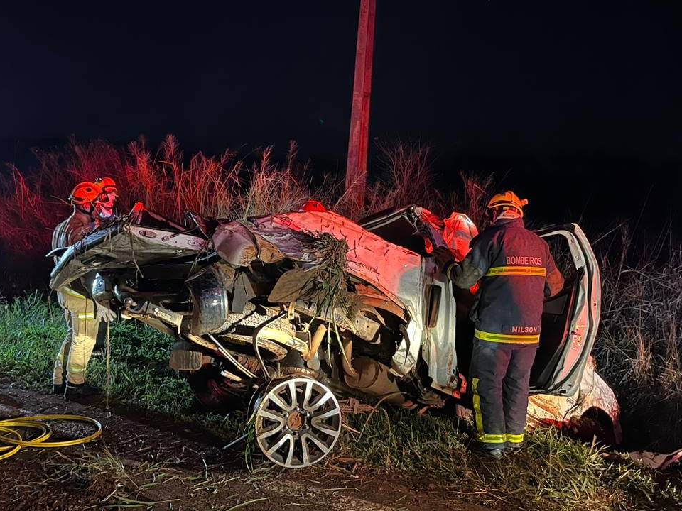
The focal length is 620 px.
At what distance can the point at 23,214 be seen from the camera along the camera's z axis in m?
10.4

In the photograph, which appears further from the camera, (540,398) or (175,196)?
(175,196)

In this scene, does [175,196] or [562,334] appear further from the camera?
[175,196]

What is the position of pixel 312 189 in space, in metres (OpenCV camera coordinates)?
(-0.41, -0.97, 8.98)

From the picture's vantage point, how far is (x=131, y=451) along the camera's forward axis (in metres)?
4.30

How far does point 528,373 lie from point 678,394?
2018 millimetres

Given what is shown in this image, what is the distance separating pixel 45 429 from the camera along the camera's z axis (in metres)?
4.59

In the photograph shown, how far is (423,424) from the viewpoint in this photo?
4.82 meters

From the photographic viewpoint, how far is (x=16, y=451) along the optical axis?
414 centimetres

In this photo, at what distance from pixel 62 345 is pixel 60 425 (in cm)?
106

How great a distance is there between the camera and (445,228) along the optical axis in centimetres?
497

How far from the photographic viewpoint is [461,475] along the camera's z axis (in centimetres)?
404

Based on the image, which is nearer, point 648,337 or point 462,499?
point 462,499

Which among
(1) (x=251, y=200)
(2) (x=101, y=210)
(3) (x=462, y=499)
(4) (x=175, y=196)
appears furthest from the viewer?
(4) (x=175, y=196)

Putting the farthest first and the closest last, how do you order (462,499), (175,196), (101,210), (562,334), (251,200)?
(175,196), (251,200), (101,210), (562,334), (462,499)

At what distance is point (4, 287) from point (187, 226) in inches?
272

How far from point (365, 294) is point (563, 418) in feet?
6.45

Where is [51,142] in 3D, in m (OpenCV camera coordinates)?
(-12.58, -4.93, 26.40)

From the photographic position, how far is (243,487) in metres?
3.77

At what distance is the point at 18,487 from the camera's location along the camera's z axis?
12.0ft

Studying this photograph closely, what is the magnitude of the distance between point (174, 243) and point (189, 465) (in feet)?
4.97

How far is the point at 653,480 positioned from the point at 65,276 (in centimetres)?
422

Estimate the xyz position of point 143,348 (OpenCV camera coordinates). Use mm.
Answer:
(-2188, 1036, 6774)
